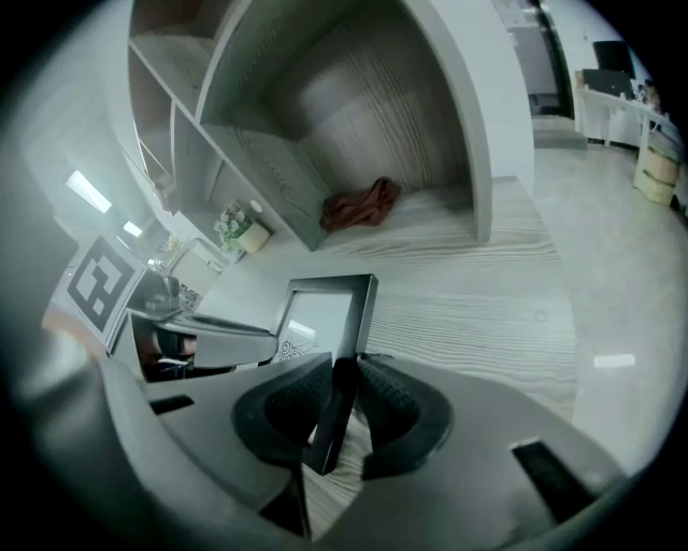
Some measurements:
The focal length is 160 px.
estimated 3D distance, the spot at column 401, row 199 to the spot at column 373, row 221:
6.6 cm.
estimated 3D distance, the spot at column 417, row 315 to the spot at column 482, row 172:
11.9 cm.
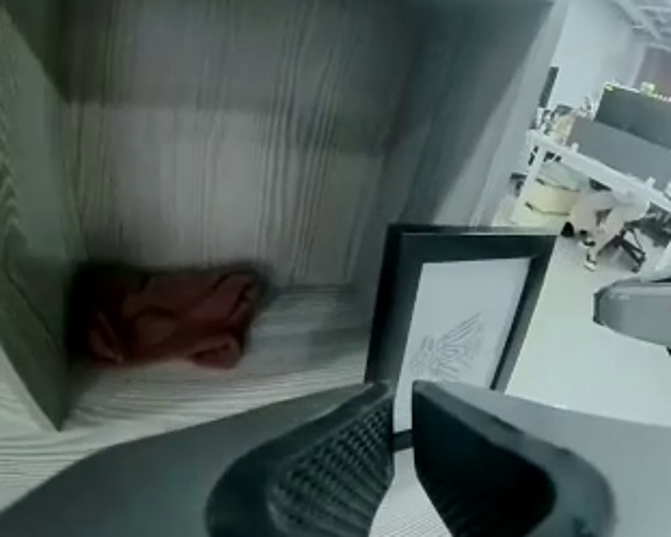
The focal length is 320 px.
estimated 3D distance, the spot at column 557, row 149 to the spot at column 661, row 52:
340.1 cm.
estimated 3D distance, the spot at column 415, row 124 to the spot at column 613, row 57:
480.9 cm.
